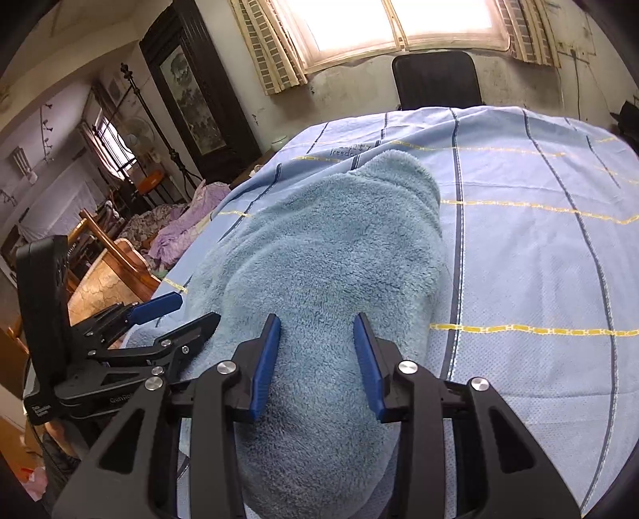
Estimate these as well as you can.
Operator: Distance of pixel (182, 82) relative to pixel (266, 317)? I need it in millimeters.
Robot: About 1897 millimeters
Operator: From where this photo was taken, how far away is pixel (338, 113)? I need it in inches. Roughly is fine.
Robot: About 49 inches
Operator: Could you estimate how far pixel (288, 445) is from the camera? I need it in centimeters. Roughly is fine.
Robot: About 8 centimeters
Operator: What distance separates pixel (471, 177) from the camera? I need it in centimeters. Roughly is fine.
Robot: About 27 centimeters
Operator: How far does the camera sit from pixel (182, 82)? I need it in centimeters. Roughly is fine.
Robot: About 118 centimeters
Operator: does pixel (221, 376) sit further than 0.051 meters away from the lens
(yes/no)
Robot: Yes
